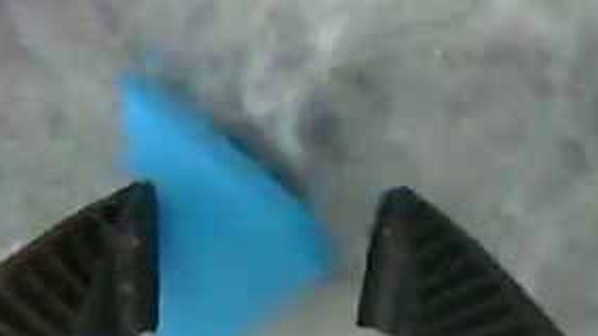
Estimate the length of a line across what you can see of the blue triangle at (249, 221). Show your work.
Actual size: about 2.0 cm
Opposite edges: (159, 233), (312, 213)
Apparent size = sqrt((312 - 159)^2 + (233 - 213)^2) = 154 px
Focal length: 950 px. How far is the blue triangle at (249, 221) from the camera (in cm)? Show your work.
Depth = focal length * actual size / apparent size = 950 * 2.0 / 154 = 12.3 cm
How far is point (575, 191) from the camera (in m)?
0.130
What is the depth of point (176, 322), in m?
0.125
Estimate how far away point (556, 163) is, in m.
0.128
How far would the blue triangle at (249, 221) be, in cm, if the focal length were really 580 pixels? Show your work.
Depth = focal length * actual size / apparent size = 580 * 2.0 / 154 = 7.5 cm
